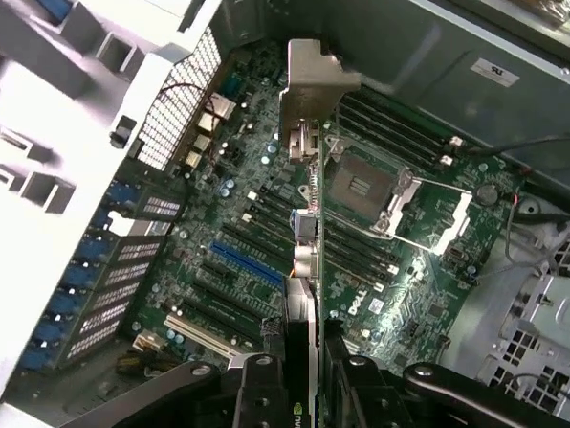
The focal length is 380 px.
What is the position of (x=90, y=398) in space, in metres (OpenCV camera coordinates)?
(-0.136, 0.129, 0.255)

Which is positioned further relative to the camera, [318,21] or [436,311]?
[436,311]

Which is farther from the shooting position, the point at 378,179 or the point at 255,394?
the point at 378,179

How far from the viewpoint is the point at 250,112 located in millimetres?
371

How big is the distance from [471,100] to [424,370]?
0.274m

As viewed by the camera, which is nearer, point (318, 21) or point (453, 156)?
point (318, 21)

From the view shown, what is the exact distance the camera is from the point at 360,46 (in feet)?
1.051

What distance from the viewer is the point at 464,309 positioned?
14.79 inches

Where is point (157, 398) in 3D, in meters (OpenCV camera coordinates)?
(-0.029, 0.043, 0.085)

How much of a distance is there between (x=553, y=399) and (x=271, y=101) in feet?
1.161

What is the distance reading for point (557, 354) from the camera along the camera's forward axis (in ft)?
1.030

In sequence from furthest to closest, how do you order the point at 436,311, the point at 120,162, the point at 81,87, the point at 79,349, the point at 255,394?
1. the point at 81,87
2. the point at 436,311
3. the point at 79,349
4. the point at 120,162
5. the point at 255,394

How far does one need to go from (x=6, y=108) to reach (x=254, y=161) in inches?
10.40

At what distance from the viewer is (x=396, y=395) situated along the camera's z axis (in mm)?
85

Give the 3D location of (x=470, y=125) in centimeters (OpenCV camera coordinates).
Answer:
(17.1, -8.1, 34.9)

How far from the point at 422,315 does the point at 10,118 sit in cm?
46.0

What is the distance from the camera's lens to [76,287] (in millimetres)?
251

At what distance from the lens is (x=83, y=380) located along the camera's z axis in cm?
27.1

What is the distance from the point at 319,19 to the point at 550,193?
0.950ft

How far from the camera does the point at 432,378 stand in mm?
98

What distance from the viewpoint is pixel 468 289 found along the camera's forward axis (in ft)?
1.194

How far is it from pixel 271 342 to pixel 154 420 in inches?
2.07

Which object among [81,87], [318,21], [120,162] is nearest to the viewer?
[120,162]
